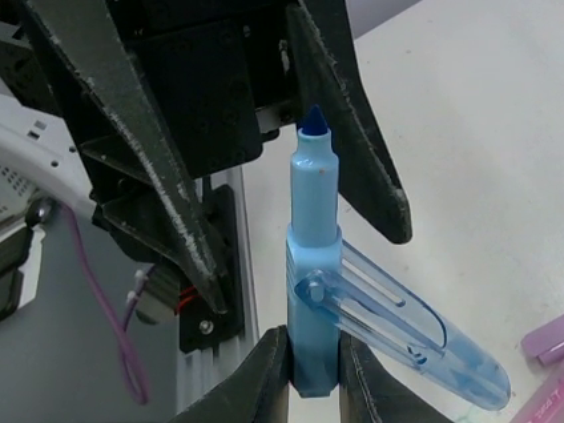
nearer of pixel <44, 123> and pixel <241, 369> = Pixel <241, 369>
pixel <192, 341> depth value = 49.2 centimetres
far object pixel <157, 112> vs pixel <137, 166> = Pixel <137, 166>
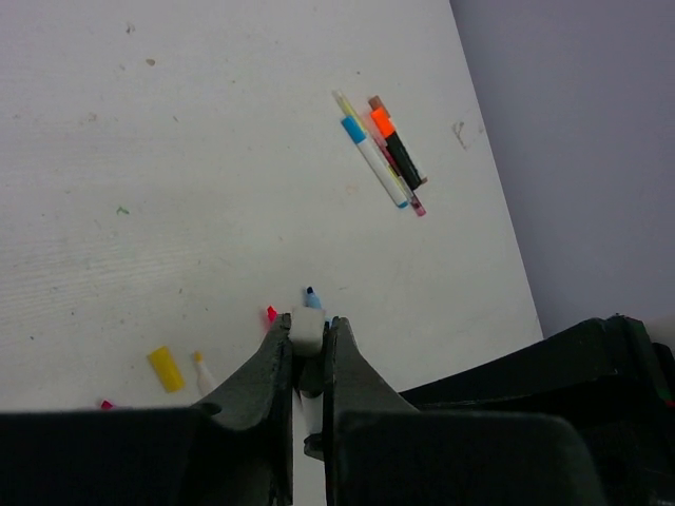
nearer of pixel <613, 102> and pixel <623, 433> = Pixel <623, 433>
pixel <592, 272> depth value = 66.5 centimetres
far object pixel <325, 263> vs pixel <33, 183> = Pixel <325, 263>
